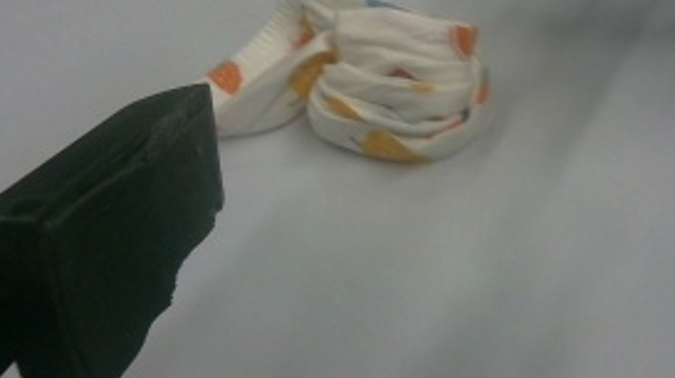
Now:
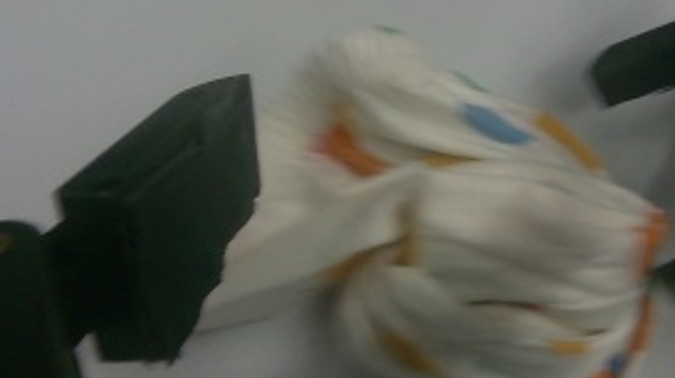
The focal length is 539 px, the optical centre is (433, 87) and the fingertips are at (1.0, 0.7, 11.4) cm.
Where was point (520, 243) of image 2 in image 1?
[385, 34]
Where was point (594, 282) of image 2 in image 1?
[430, 52]
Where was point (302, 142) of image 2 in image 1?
[283, 46]
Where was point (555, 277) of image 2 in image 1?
[407, 50]
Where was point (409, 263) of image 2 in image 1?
[336, 61]
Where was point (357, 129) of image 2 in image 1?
[312, 26]
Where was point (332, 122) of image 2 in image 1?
[300, 31]
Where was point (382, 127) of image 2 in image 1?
[324, 20]
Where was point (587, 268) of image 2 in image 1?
[424, 44]
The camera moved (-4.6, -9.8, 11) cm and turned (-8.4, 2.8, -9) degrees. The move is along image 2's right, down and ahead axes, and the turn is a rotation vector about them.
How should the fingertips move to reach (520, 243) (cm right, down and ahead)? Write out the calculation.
Same point in image 1: (385, 34)
Lens distortion: small
Without the rotation = (385, 34) rotated by (8.4, -2.8, 9) degrees = (372, -57)
Parallax in y = -57 − 243 = -300 px
Pixels from centre = -57 − 87 = -144 px
Depth = (focal length × move down − pixels from centre × move ahead) / parallax = (539 × (-9.8) − (-144) × 11) / (-300) = (-5282.2 − (-1584)) / (-300) = -3698.2 / (-300) = 12.3 cm
Right of the camera = (x − centre x) × depth / focal length = (520 − 433) × 12.3 / 539 = 2.0 cm
Down from the camera = (y − centre y) × depth / focal length = (243 − 87) × 12.3 / 539 = 3.6 cm
From the fingertips = (right, down, depth) − fingertips = (2.0, 3.6, 12.3) − (1.0, 0.7, 11.4) = (1.0, 2.9, 0.9) cm
Between the fingers? no
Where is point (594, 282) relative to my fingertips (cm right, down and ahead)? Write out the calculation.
Same point in image 1: (430, 52)
Lens distortion: small
Without the rotation = (430, 52) rotated by (8.4, -2.8, 9) degrees = (415, -31)
Parallax in y = -31 − 282 = -313 px
Pixels from centre = -31 − 87 = -118 px
Depth = (focal length × move down − pixels from centre × move ahead) / parallax = (539 × (-9.8) − (-118) × 11) / (-313) = (-5282.2 − (-1298)) / (-313) = -3984.2 / (-313) = 12.7 cm
Right of the camera = (x − centre x) × depth / focal length = (594 − 433) × 12.7 / 539 = 3.8 cm
Down from the camera = (y − centre y) × depth / focal length = (282 − 87) × 12.7 / 539 = 4.6 cm
From the fingertips = (right, down, depth) − fingertips = (3.8, 4.6, 12.7) − (1.0, 0.7, 11.4) = (2.8, 3.9, 1.3) cm
Between the fingers? no
